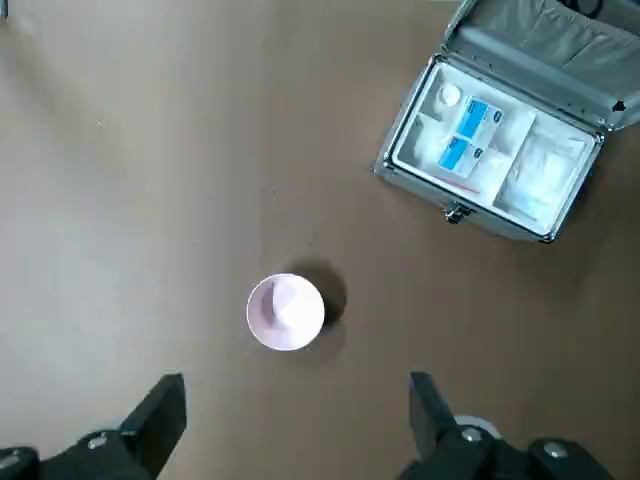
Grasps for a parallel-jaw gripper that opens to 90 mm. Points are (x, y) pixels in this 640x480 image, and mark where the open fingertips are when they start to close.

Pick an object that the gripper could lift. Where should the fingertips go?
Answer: [[295, 326], [309, 346]]

